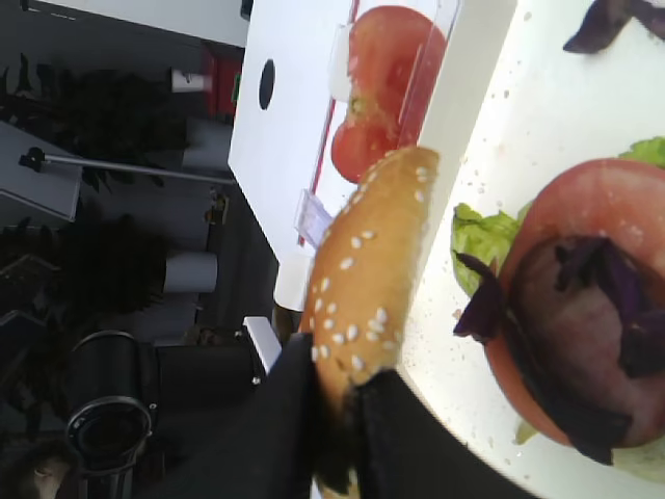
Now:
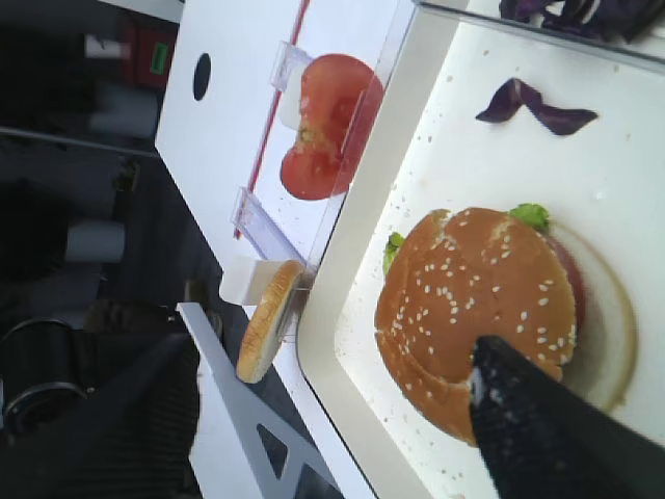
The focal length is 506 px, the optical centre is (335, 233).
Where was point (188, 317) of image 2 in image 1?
[253, 329]
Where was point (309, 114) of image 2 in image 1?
[359, 80]
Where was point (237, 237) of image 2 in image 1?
[301, 244]
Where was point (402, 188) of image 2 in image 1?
[475, 160]
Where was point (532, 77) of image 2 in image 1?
out of view
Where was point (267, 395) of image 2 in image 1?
hidden
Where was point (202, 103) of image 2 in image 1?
[267, 111]
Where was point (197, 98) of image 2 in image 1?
[263, 107]
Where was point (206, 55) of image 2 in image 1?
[270, 61]
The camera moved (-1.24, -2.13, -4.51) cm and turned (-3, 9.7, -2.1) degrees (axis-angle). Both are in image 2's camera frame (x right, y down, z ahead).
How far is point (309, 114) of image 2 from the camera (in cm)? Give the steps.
Same point in image 1: (359, 80)
Lens distortion: small
Without the rotation = (359, 80) rotated by (3, -9.7, 2.1) degrees = (279, 49)
Parallax in y = 49 − 114 = -65 px
Pixels from centre = 49 − 233 = -184 px
Depth = (focal length × move down − pixels from centre × move ahead) ÷ parallax = (506 × (-2.13) − (-184) × (-4.51)) ÷ (-65) = (-1077.78 − 829.84) ÷ (-65) = -1907.62 ÷ (-65) = 29.3 cm
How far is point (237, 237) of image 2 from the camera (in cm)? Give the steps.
Same point in image 1: (301, 244)
Lens distortion: small
Without the rotation = (301, 244) rotated by (3, -9.7, 2.1) degrees = (213, 214)
Parallax in x = 213 − 237 = -24 px
Pixels from centre = 213 − 335 = -122 px
Depth = (focal length × move right − pixels from centre × move ahead) ÷ parallax = (506 × (-1.24) − (-122) × (-4.51)) ÷ (-24) = (-627.44 − 550.22) ÷ (-24) = -1177.66 ÷ (-24) = 49.1 cm
